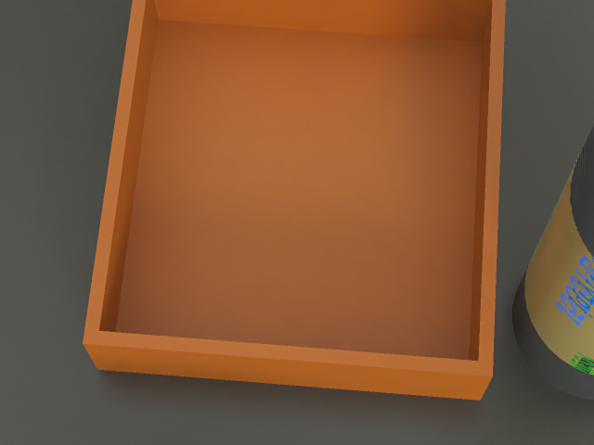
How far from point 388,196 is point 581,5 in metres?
0.146

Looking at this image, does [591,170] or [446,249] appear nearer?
[591,170]

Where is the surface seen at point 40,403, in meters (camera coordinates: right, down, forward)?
(-0.117, 0.083, 0.614)

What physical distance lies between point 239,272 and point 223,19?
132 mm

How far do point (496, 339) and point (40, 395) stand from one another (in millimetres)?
211

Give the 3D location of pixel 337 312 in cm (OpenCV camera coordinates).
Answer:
(1.9, 4.2, 62.4)

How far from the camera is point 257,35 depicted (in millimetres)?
676

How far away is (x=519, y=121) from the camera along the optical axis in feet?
2.168

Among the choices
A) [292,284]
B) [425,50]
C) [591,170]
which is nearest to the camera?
[591,170]

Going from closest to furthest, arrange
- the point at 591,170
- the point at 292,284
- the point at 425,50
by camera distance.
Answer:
the point at 591,170, the point at 292,284, the point at 425,50

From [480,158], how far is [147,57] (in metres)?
0.168

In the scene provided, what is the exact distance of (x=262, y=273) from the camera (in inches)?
24.86

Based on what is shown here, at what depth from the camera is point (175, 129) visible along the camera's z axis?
0.658 metres

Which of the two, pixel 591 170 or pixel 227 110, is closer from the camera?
pixel 591 170

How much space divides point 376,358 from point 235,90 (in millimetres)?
166

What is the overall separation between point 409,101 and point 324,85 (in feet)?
0.140

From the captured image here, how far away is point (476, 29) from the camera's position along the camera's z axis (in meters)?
0.661

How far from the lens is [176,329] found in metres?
0.622

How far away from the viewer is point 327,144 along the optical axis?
2.147 feet

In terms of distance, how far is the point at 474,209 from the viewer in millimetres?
642

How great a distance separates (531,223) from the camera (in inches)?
25.28

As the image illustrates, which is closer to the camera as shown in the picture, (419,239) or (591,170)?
(591,170)

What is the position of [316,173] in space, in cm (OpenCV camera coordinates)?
(1.0, -2.3, 64.9)
